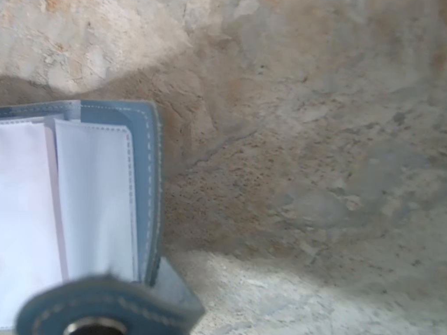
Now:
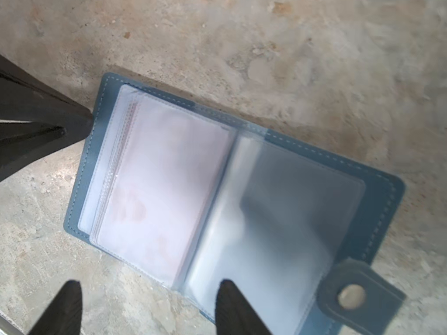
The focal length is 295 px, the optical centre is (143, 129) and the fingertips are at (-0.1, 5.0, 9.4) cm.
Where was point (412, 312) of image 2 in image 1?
[314, 311]
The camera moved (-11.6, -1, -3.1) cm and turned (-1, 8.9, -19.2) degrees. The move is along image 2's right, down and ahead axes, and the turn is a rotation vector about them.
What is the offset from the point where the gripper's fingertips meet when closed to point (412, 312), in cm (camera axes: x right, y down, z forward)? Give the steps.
Match in image 1: (314, 311)
Lens distortion: small
Corrected for the turn = (314, 311) rotated by (1, -8.9, 19.2) degrees = (195, 330)
Parallax in x = 195 - 412 = -217 px
Pixels from centre = 195 - 143 = 52 px
Depth = (focal length * move right - pixels from centre * move ahead) / parallax = (295 * (-11.6) - 52 * (-3.1)) / (-217) = (-3422 - (-161.2)) / (-217) = -3260.8 / (-217) = 15.0 cm
Right of the camera ≈ 13.8 cm
Down from the camera ≈ 8.7 cm
From the fingertips = (right, down, depth) - fingertips = (13.8, 8.7, 15.0) - (-0.1, 5.0, 9.4) = (13.9, 3.7, 5.6) cm
Between the fingers? no
